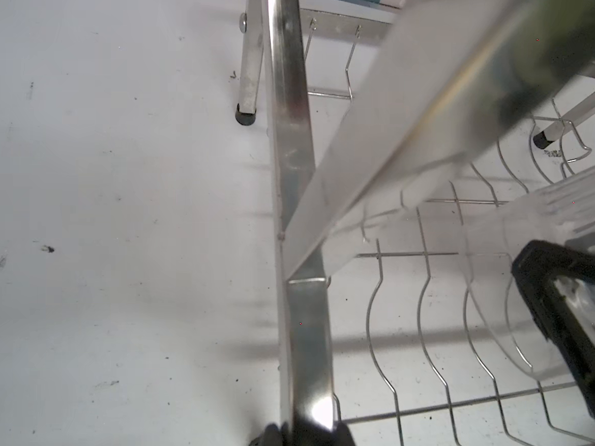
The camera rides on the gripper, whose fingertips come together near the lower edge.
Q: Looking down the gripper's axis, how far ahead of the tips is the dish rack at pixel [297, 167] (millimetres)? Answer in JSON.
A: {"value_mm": 38}
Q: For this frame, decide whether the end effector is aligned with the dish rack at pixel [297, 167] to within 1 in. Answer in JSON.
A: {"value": false}
